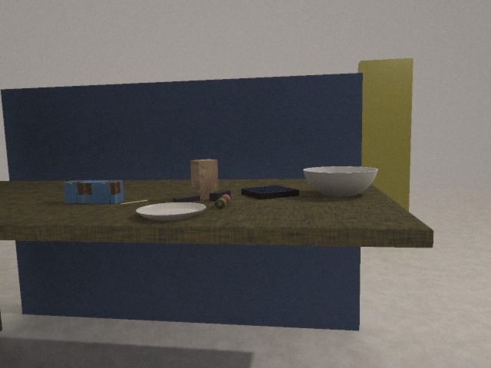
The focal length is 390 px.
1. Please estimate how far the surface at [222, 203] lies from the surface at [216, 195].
10.2 cm
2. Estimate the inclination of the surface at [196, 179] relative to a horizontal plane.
90°
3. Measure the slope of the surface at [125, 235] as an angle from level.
90°
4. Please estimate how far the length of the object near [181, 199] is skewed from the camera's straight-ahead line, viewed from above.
51°
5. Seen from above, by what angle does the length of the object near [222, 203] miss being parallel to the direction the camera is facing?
8°
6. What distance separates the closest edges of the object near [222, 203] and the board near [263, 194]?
7.9 cm
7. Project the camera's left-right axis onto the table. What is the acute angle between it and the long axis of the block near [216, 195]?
61°
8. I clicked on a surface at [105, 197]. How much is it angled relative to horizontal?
90°
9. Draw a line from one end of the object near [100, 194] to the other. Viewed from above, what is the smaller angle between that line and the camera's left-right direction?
12°
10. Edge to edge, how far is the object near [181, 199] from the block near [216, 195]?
2.5 cm
